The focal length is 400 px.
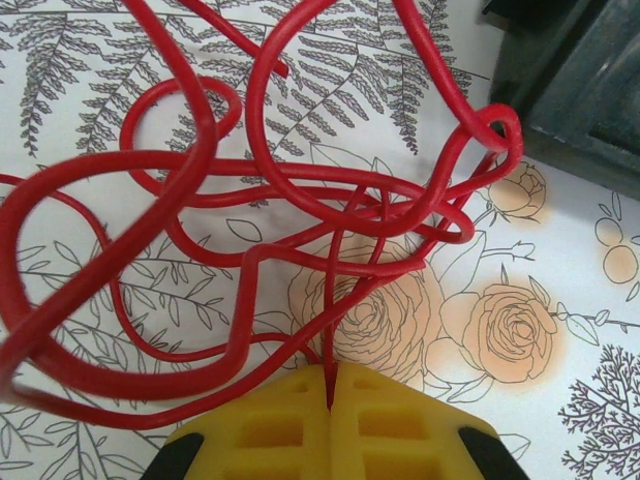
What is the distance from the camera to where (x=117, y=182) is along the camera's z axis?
0.304ft

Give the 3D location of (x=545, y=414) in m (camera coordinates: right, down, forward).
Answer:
(0.060, 0.046, 0.106)

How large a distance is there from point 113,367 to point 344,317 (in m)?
0.053

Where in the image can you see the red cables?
[299, 196]

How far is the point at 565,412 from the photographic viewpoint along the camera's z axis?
10.7 cm

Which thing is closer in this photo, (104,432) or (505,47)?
(104,432)

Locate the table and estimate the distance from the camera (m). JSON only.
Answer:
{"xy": [578, 424], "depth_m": 0.107}

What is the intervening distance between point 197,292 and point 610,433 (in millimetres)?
116

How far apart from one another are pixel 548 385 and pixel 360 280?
60mm

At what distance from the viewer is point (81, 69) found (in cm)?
9.5

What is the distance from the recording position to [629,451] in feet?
0.358

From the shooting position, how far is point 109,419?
70 millimetres

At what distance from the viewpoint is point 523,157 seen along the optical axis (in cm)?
11.6

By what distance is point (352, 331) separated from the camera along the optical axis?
99 millimetres

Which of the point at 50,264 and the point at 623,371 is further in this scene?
the point at 623,371

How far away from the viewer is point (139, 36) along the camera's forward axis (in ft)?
0.323

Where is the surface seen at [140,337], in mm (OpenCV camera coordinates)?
(-40, 21, 88)

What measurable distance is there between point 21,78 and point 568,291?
149mm
